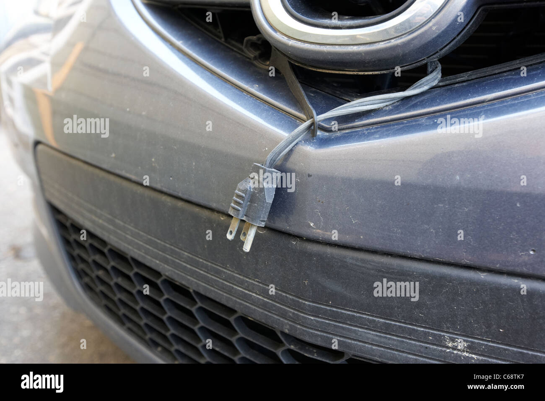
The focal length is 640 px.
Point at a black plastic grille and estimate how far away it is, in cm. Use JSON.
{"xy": [178, 311], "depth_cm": 53.5}
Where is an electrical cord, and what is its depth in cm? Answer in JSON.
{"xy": [264, 188], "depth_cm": 38.8}
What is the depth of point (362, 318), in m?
0.397
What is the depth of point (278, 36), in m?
0.402
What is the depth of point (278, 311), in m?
0.424
